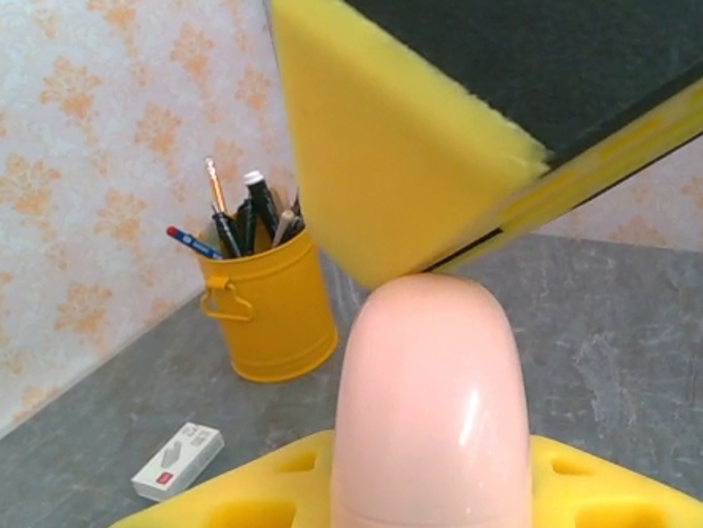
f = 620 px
**Question:** On the screen, to get to the small white box at pixel column 182, row 459, which vertical direction does the yellow pencil cup at pixel column 266, row 299 need to take?
**Answer:** down

**Question:** Would a 3 centimeters gap between the fingers be too small for the yellow pencil cup at pixel column 266, row 299? True or false?
**Answer:** true

**Question:** Would moving the small white box at pixel column 182, row 459 left or right bring it to the horizontal centre of the image?
**Answer:** right

